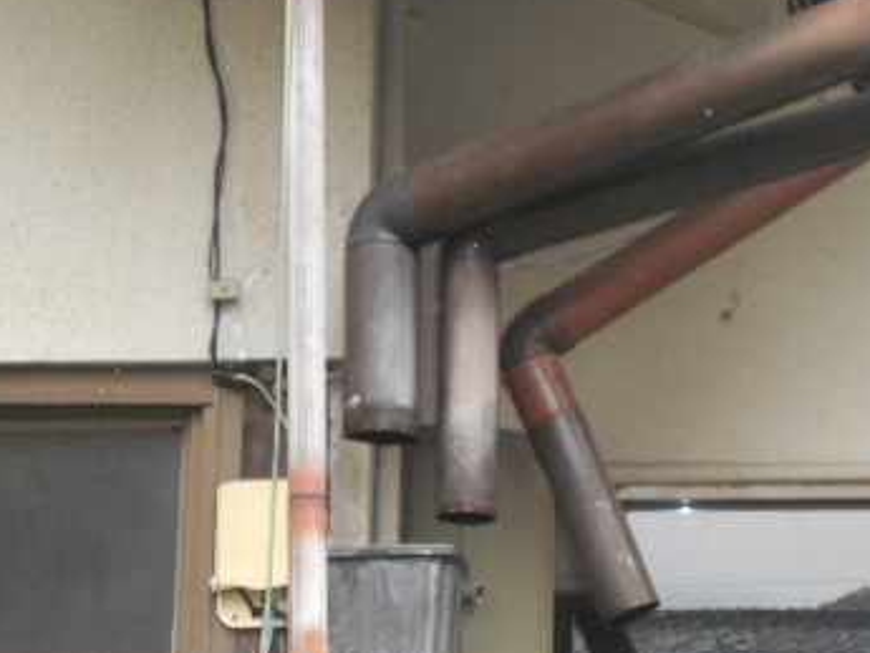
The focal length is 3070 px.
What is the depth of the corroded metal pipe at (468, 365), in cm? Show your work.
Opposite edges: (470, 239), (466, 523)
Real size ≈ 29.5 cm
Apparent size = √((470 - 466)² + (523 - 239)²) = 284 px
Distance = focal length × real size / apparent size = 3070 × 29.5 / 284 = 318.9 cm
